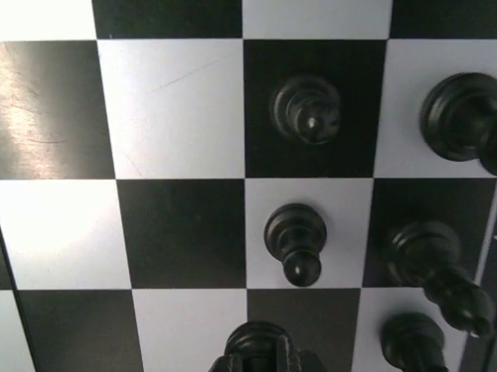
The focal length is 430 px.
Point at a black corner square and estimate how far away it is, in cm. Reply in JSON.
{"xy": [343, 61], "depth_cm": 9.4}
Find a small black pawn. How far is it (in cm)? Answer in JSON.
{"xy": [293, 232], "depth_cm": 10.1}
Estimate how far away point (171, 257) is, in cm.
11.3
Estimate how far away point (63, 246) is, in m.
0.111
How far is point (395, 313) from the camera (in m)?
0.121
